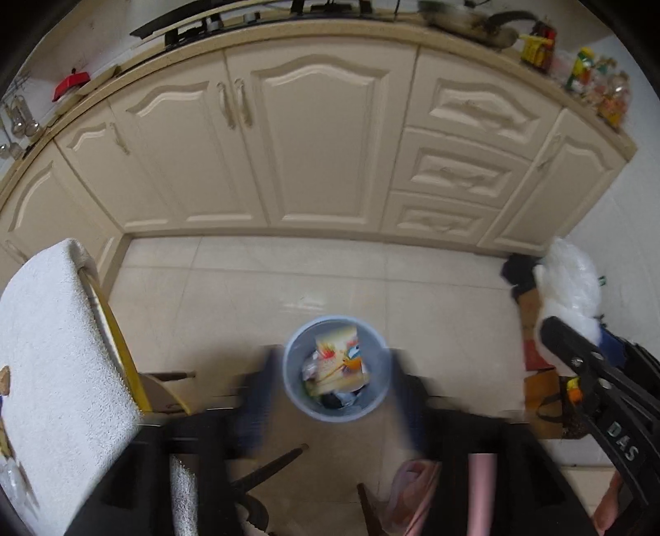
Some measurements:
Q: What's the straight distance from the surface at (507, 153) over to the surface at (181, 347)? (Unit: m) No need to be exact. Number only.
A: 1.19
Q: From the camera, how far is the surface at (507, 153)? (Unit: m) No need to be exact. Number only.
A: 0.50
Q: Using depth, how far is the surface at (395, 109) from the surface at (479, 302)? (Unit: m) No need to be exact. Number only.
A: 0.75
Q: Between the surface at (395, 109) and the surface at (266, 482), how much farther out is the latter? (Unit: m) No need to be exact. Number only.
A: 0.16
Q: Please tell me the depth of the surface at (479, 302) as seen from the camera. (Unit: m) No need to be exact. Number only.
A: 0.89
Q: How far is the surface at (181, 347) from where the picture was taken? (Unit: m) No need to be exact. Number only.
A: 0.80
Q: hey which is further back, the surface at (305, 468) or the surface at (263, 322)
A: surface at (263, 322)
